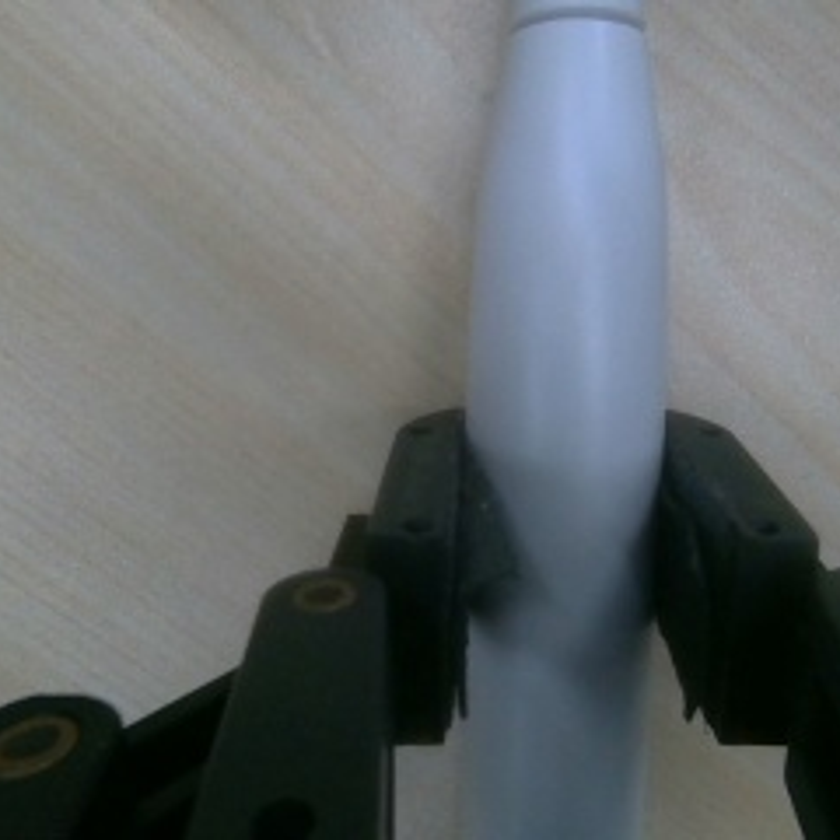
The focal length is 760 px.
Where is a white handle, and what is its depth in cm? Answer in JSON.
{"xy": [568, 351], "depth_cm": 8.2}
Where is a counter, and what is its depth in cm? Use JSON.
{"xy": [8, 264], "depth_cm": 10.9}
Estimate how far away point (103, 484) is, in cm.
11.5
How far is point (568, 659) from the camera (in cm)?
8.7
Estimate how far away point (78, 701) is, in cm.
6.1
